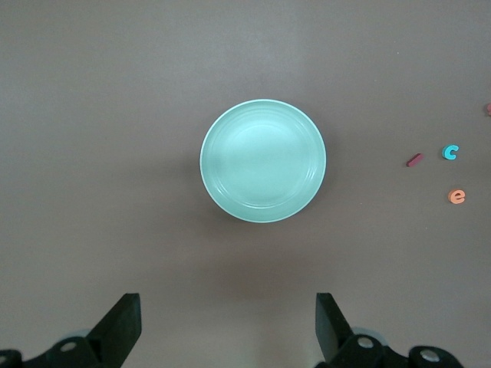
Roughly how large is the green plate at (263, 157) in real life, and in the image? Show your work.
Physical span ~ 19.6 cm
Edges: (200, 161), (325, 161)
Span in pixels = 325 - 200 = 125 px
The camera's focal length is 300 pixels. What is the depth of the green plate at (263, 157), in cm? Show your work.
Depth = focal length * physical span / span in pixels = 300 * 19.6 / 125 = 47.0 cm
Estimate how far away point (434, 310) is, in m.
0.585
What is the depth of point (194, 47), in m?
0.440
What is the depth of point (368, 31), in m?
0.440
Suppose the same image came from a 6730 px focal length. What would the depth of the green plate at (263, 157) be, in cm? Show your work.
Depth = focal length * physical span / span in pixels = 6730 * 19.6 / 125 = 1055.3 cm
